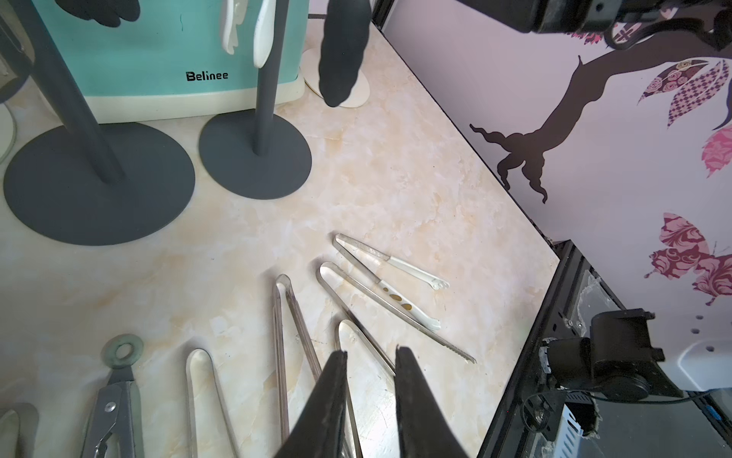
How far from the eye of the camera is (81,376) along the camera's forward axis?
197 mm

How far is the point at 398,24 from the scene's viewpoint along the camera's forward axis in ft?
2.226

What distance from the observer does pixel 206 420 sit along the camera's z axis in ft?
0.713

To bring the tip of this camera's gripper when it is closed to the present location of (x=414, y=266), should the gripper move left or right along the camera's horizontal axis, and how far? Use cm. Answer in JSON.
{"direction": "right", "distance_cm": 6.6}

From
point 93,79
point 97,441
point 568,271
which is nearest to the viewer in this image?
point 97,441

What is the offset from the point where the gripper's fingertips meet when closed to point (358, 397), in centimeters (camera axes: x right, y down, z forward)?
(-1.1, 13.0, 18.1)

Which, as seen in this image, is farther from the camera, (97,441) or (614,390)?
(614,390)

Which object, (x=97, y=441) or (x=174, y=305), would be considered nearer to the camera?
(x=97, y=441)

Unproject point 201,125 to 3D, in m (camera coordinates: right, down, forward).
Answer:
(-0.215, -0.113, 0.327)

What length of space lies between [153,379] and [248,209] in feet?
0.559

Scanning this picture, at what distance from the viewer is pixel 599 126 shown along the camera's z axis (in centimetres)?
50.7

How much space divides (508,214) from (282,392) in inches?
20.60

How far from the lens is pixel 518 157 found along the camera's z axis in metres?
0.626

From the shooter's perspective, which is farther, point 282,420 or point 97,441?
point 282,420

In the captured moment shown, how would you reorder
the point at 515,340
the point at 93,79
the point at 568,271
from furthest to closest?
the point at 568,271, the point at 515,340, the point at 93,79

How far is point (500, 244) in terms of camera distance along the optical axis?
0.499 meters

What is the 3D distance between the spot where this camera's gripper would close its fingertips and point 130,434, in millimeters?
217

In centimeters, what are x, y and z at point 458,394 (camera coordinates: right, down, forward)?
(11.6, 21.2, 33.0)

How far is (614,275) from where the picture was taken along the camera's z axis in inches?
23.52

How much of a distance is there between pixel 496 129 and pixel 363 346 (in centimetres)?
57.9

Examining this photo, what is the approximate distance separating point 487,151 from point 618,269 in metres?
0.392

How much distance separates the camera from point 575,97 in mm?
513

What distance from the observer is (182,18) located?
235 millimetres

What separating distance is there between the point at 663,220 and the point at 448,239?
454mm

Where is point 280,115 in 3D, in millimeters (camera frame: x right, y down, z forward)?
(-135, -149, 391)

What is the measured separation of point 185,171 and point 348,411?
1.000 feet

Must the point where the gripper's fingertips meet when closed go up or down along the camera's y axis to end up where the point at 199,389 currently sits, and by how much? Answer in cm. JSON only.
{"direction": "down", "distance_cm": 8.9}
